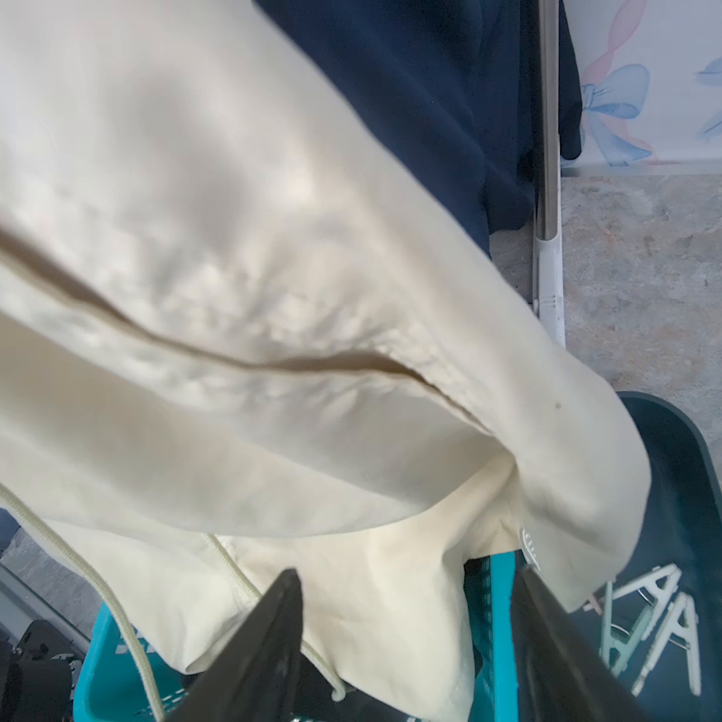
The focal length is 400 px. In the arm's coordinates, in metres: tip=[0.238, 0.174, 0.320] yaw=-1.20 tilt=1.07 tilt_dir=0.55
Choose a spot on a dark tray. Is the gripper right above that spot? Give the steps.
Dark tray: at (694, 476)
Spot straight below the gripper: (527, 632)
Offset right in the picture ~ 0.147 m
Offset up in the picture ~ 0.096 m
Picture right, in the arm's axes = (cos(yaw), sin(yaw)) = (cos(-1.20), sin(-1.20)) = (0.362, -0.932)
Picture up, in the arm's axes = (-sin(yaw), cos(yaw)) = (0.932, 0.362)
Move = offset right * picture right + offset up * picture up = 0.147 * (0.362, -0.932) + 0.096 * (0.932, 0.362) = (0.143, -0.102) m
New position = tip + move = (0.238, 0.174) + (0.143, -0.102) = (0.381, 0.072) m
Distance to move = sqrt(0.143**2 + (-0.102)**2) = 0.176 m
Lined up (within 0.02 m)? 0.176 >= 0.02, so no
